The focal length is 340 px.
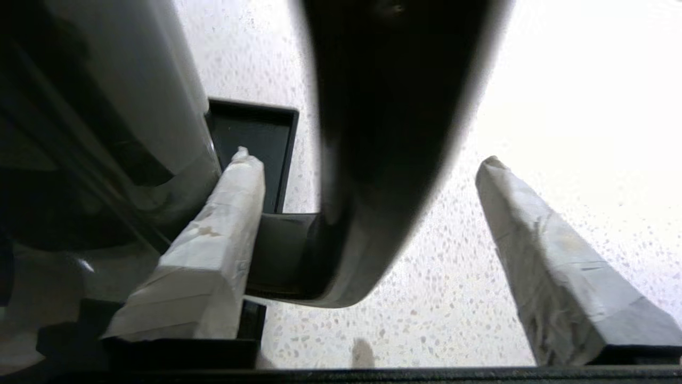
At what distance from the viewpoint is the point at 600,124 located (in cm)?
31.4

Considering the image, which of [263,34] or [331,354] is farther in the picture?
[263,34]

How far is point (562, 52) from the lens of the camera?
36.1 centimetres

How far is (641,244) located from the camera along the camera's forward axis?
25.7 centimetres

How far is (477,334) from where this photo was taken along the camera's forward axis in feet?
0.698

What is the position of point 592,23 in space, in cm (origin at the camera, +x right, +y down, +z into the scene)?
(28.9, -19.8, 39.4)

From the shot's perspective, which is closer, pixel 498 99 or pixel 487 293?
pixel 487 293

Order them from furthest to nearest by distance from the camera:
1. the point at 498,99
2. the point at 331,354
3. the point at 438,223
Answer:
1. the point at 498,99
2. the point at 438,223
3. the point at 331,354

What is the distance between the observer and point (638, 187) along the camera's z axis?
28.3 cm

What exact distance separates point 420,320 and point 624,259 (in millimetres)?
165

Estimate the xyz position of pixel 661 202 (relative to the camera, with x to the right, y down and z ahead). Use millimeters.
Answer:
(260, 6, 278)

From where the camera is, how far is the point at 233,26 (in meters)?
0.329

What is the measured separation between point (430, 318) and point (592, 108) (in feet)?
0.875

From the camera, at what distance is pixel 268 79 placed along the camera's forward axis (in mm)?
300

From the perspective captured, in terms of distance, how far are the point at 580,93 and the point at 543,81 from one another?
0.037m

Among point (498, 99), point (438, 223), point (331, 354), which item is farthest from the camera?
point (498, 99)

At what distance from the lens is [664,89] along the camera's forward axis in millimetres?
349

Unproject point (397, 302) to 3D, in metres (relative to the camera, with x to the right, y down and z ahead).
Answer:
(0.034, 0.068, 0.218)

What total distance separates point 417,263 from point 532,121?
180 millimetres

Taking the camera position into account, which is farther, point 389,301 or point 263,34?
point 263,34

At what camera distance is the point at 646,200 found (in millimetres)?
277

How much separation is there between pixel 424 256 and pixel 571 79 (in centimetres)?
25.8

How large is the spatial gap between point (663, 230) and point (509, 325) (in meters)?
0.161
